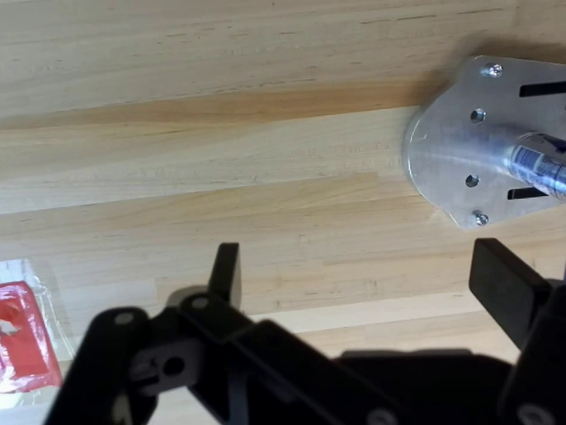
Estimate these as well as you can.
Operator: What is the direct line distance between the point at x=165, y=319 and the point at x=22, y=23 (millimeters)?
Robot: The distance is about 381 mm.
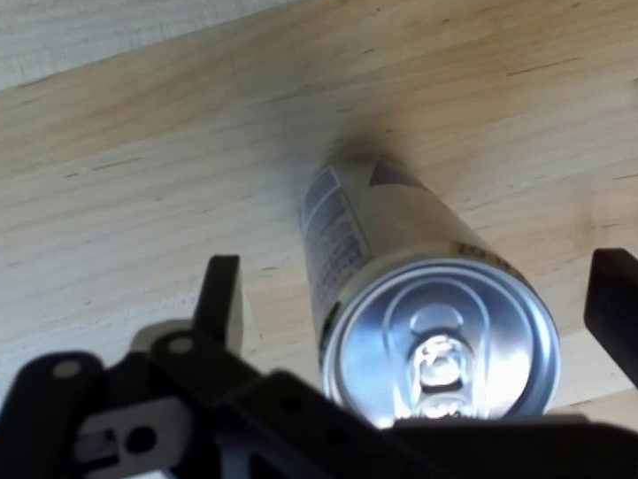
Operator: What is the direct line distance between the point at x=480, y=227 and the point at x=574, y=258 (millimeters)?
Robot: The distance is about 42 mm.
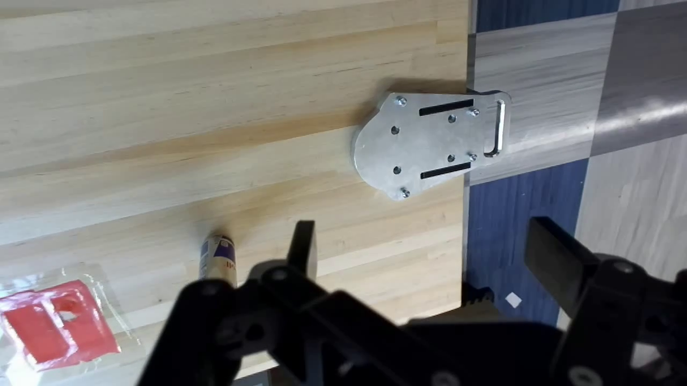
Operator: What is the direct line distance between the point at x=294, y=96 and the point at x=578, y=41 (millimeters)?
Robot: The distance is about 1404 mm.
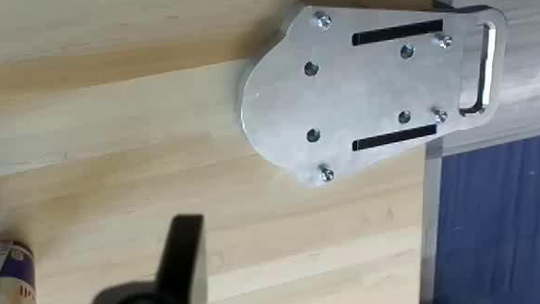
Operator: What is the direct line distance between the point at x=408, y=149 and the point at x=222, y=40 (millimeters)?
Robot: The distance is about 234 mm.
